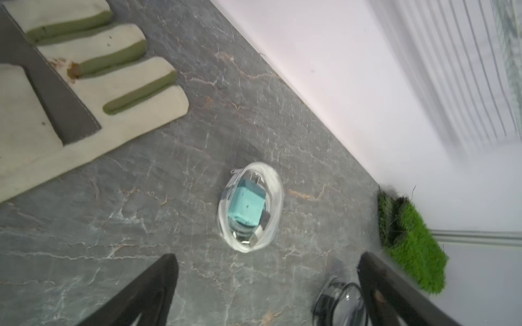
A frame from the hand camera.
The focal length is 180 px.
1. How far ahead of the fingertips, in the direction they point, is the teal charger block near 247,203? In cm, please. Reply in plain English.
Still 11.6 cm.
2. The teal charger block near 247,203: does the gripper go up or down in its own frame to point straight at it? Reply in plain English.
Go down.
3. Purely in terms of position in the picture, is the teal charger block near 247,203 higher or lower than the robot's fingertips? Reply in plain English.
In the picture, the teal charger block near 247,203 appears higher than the robot's fingertips.
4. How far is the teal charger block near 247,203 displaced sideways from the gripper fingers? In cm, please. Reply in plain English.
1.9 cm to the left, roughly.
